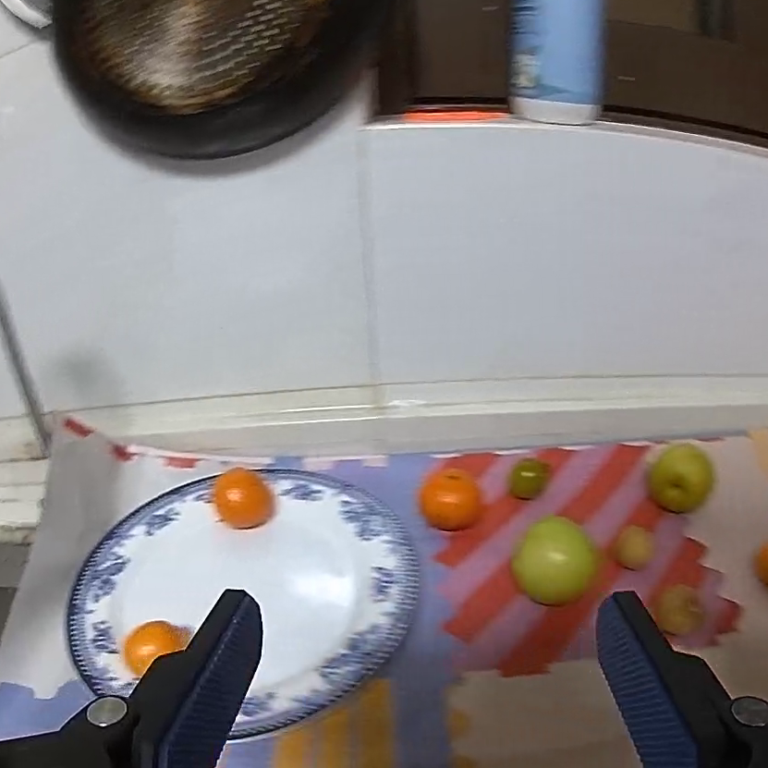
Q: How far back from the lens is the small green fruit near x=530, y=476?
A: Approximately 0.390 m
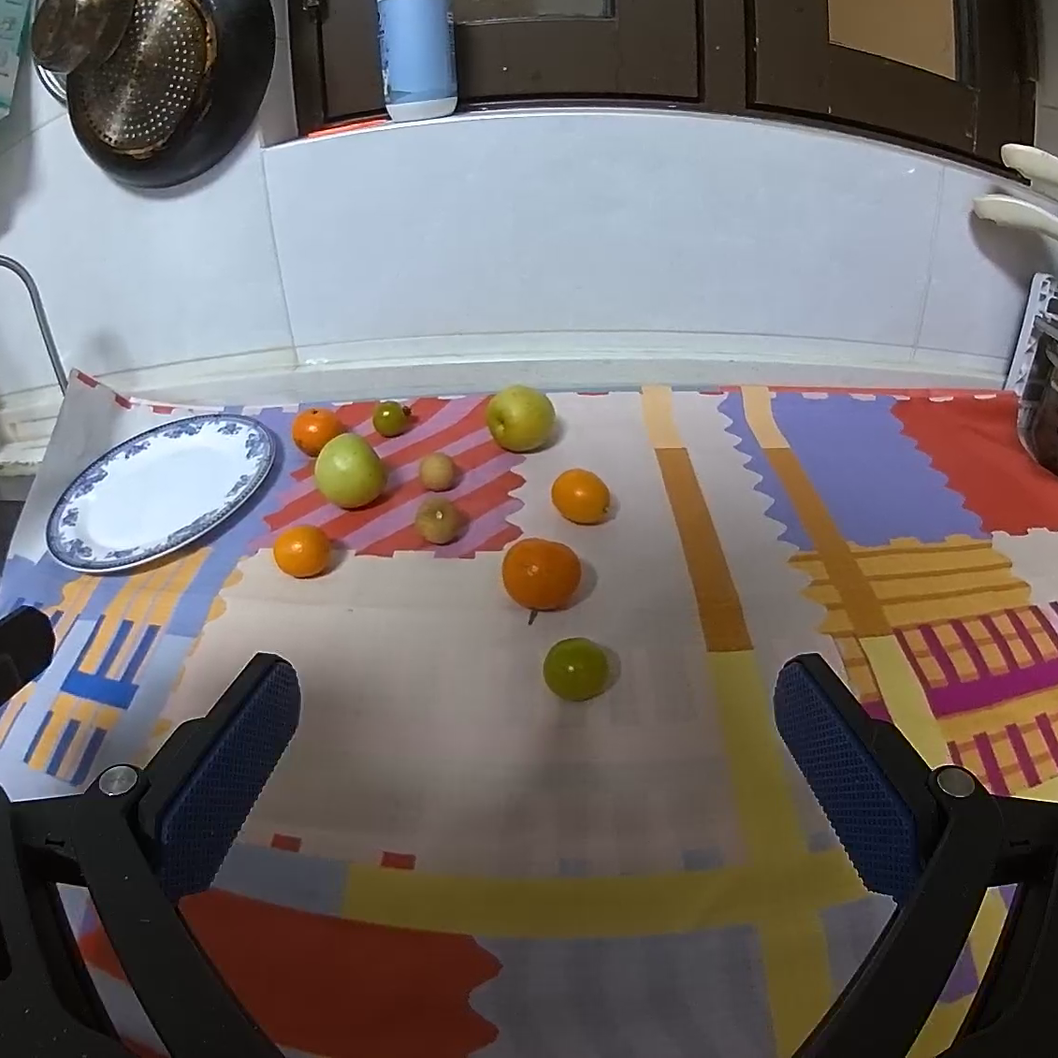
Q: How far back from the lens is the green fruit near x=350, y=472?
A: Approximately 0.363 m
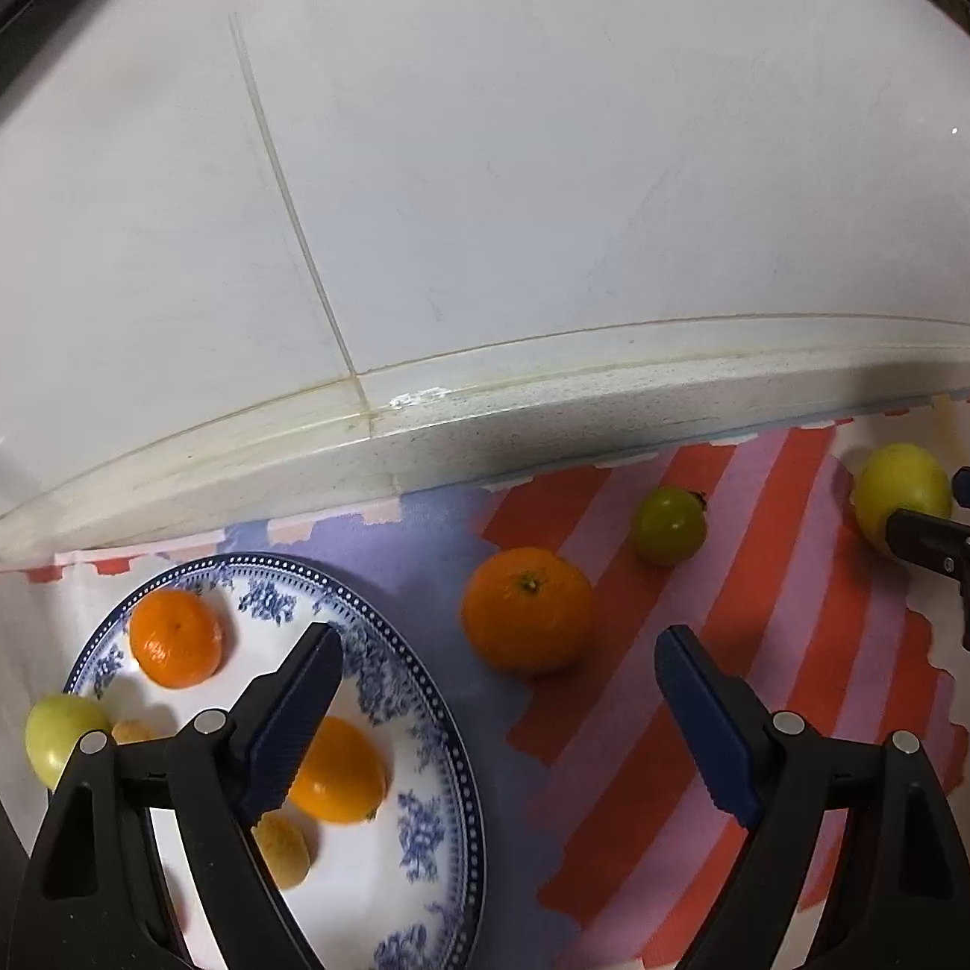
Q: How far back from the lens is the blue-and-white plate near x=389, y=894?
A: Approximately 0.100 m
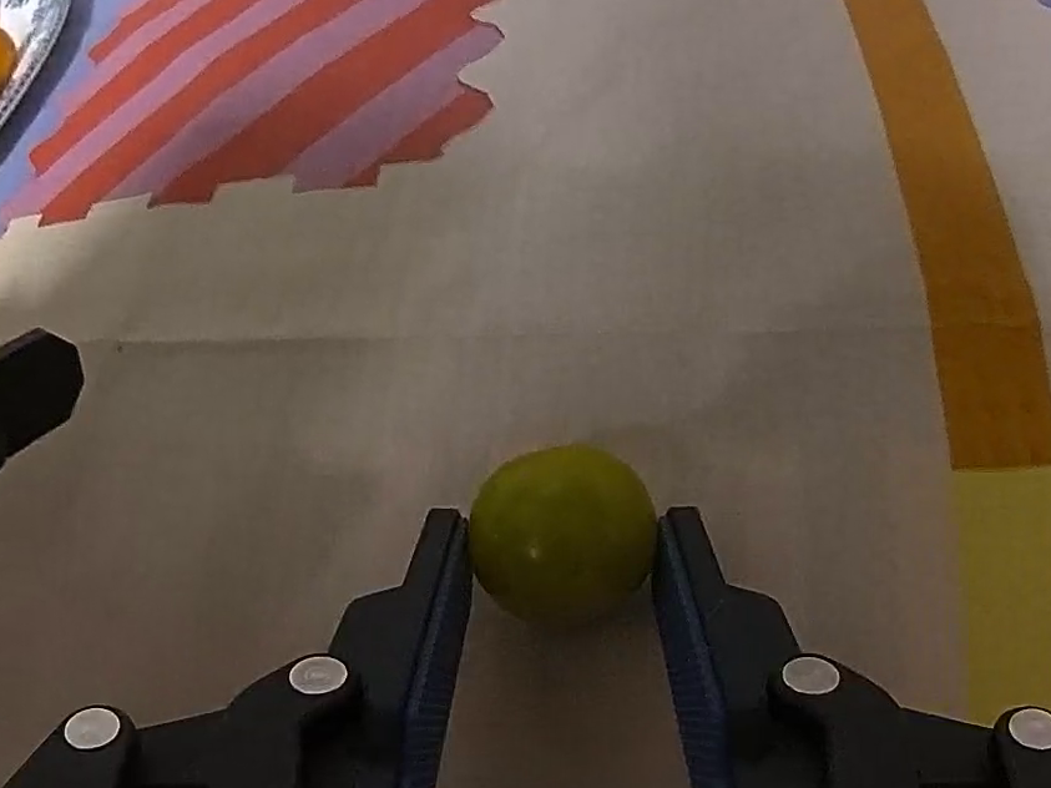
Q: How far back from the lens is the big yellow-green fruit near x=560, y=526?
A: Approximately 0.107 m
